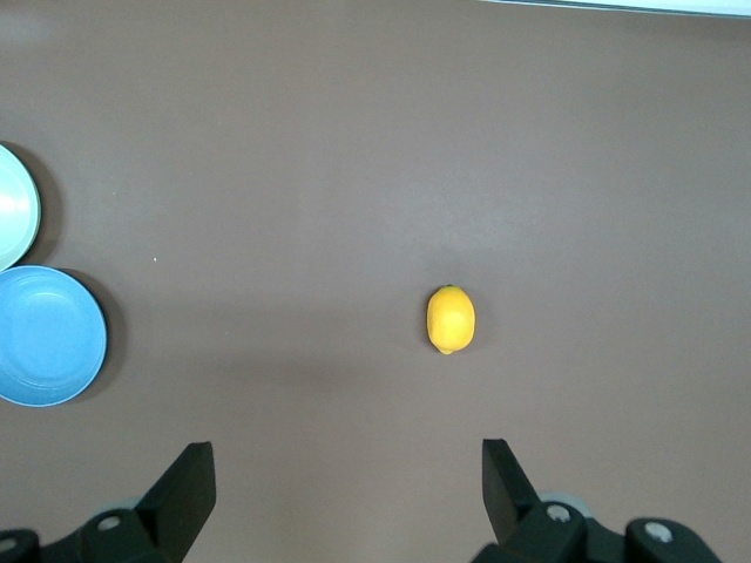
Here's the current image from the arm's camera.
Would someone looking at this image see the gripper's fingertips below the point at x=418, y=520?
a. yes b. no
b.
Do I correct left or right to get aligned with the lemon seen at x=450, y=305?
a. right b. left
a.
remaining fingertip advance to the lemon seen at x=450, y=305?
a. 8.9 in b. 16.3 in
b.
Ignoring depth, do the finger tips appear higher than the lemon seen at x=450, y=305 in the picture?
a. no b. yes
a.
